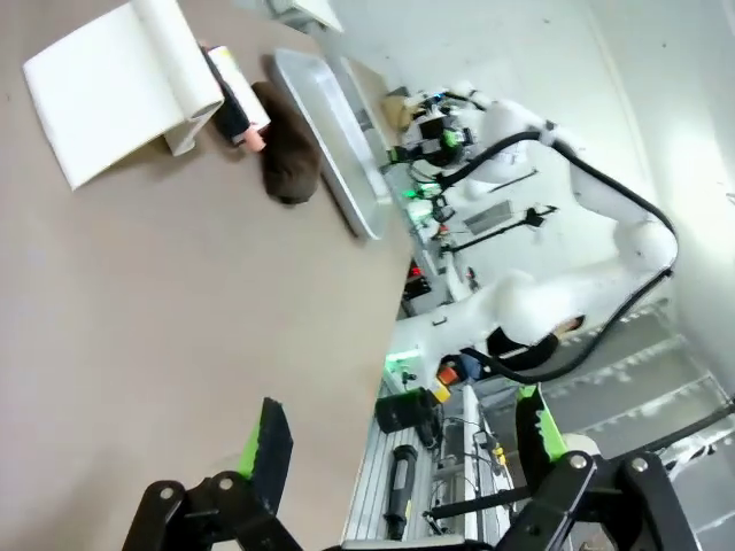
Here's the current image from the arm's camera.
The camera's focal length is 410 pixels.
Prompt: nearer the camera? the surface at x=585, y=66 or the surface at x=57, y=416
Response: surface at x=57, y=416

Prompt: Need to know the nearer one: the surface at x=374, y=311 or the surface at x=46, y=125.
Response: surface at x=46, y=125

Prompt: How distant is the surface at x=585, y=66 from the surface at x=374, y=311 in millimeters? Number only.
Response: 3847

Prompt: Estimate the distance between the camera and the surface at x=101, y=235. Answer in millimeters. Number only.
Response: 220

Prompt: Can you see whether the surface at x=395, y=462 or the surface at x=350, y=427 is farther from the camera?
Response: surface at x=395, y=462

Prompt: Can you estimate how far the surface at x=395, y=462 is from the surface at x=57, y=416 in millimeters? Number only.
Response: 764

